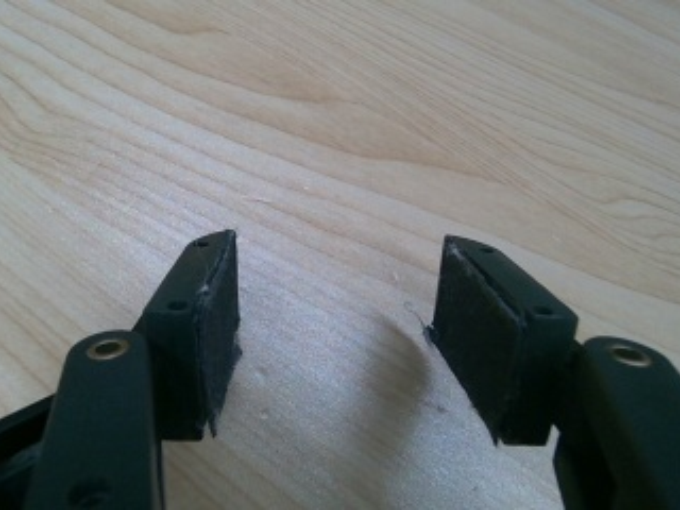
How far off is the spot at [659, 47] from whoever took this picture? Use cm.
22.9

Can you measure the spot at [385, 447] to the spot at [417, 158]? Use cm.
8.9

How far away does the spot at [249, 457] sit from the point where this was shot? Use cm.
9.3

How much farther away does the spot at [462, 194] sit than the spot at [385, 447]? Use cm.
4.6

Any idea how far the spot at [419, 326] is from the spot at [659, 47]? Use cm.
20.5

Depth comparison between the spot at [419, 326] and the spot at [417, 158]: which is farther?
spot at [417, 158]

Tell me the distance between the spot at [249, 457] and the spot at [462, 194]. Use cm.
9.9

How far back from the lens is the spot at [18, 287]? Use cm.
9.8

